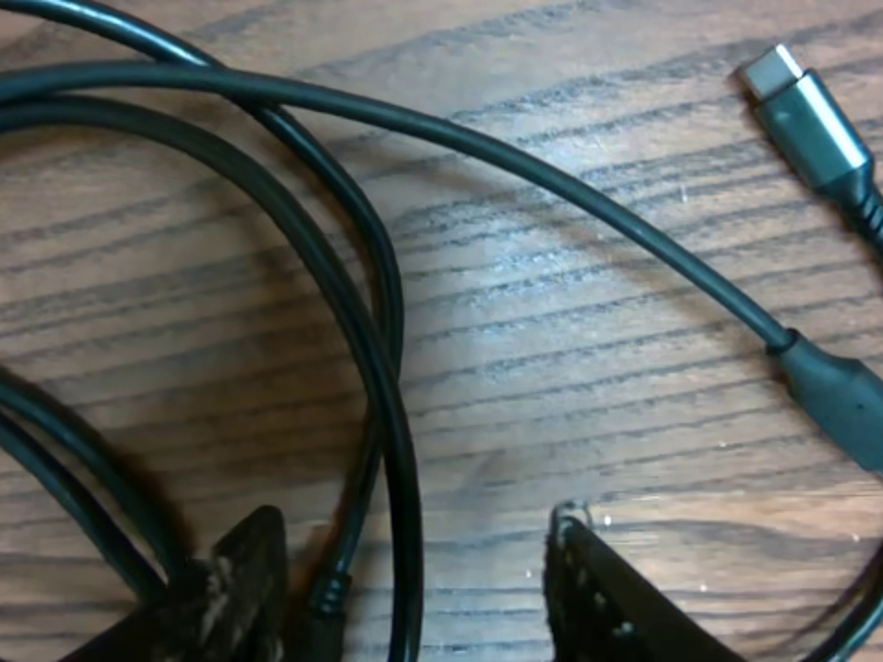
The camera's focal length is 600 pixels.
**Teleop check: in the wrist view, should I jog up or down to line up with the silver plug at 801,111, and how far (centimeters)? Round it.**
You need 6 cm up.

**How far forward along the gripper's axis does the silver plug at 801,111 sit relative to the gripper's fingertips (centimeters)? Round it.**
5 cm forward.

**The silver plug at 801,111, left or right of the fingertips, and how much (centimeters)? Round it.**
About 7 cm to the right.

